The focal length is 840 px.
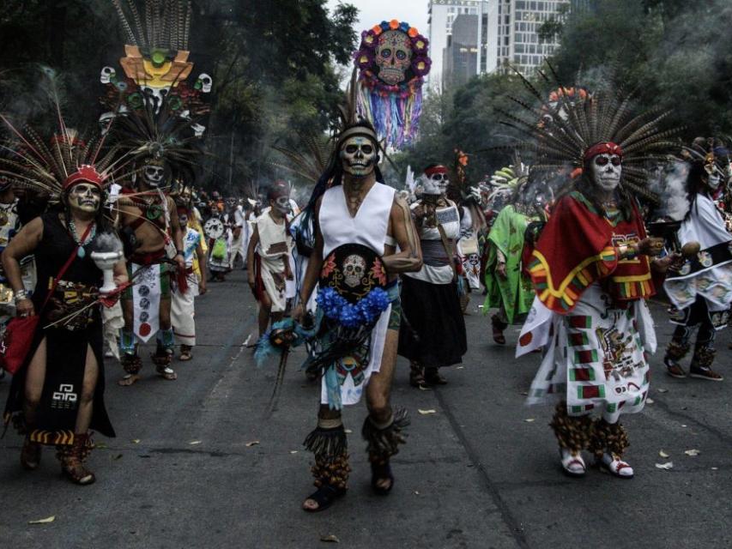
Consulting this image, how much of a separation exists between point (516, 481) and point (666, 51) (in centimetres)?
1763

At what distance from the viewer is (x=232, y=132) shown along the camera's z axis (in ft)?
91.0

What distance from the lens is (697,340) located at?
7920 millimetres

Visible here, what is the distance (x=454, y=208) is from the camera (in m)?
8.16

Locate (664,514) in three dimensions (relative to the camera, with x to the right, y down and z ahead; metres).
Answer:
(1.56, 1.26, 4.42)

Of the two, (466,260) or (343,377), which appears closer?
(343,377)

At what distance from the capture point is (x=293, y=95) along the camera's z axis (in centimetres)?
3490

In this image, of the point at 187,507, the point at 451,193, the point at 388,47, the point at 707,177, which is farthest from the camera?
the point at 388,47

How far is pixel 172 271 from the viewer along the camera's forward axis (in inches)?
328

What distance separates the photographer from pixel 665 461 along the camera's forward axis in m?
5.37

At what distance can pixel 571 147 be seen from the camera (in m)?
5.38

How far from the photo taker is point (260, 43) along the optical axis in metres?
24.9

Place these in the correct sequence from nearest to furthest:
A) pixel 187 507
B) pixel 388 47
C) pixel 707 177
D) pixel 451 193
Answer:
pixel 187 507, pixel 707 177, pixel 451 193, pixel 388 47

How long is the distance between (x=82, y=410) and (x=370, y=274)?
6.46ft

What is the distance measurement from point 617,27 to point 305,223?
3313cm

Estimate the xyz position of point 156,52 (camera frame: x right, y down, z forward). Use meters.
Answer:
(-3.17, -3.36, 12.70)

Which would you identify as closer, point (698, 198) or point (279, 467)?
point (279, 467)

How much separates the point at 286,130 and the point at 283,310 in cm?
2264

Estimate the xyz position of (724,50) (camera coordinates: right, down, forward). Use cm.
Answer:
(725, -454, 1710)

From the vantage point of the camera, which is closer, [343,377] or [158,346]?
[343,377]

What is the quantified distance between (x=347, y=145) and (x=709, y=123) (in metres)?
15.1

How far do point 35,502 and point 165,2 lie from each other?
12951 millimetres

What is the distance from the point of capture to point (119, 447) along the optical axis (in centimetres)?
568
